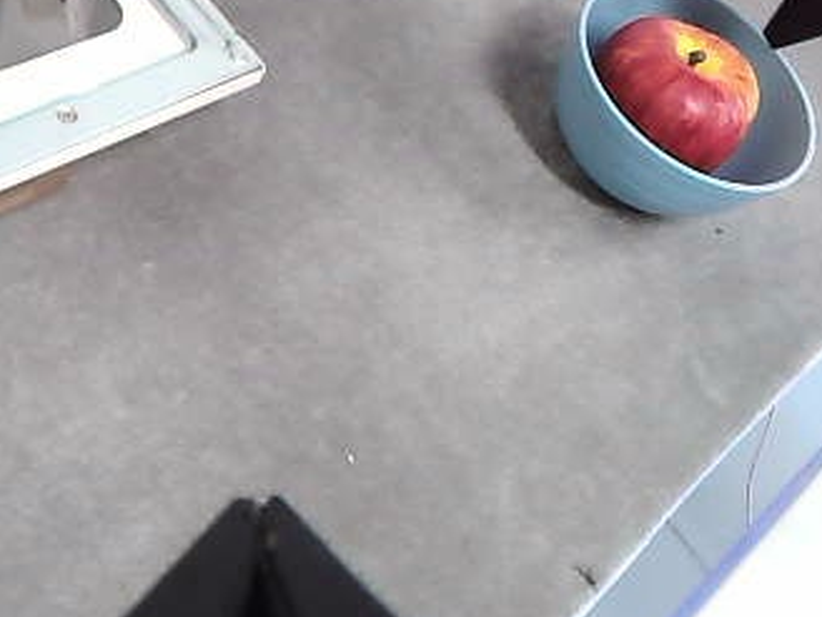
Which side of the red-and-yellow apple do I nudge, left or right, so it ends up closer to the middle of the image? Right
Suppose the image is cut down the middle and the two halves trade places. Would the red-and-yellow apple then sit in the left-hand half? Yes
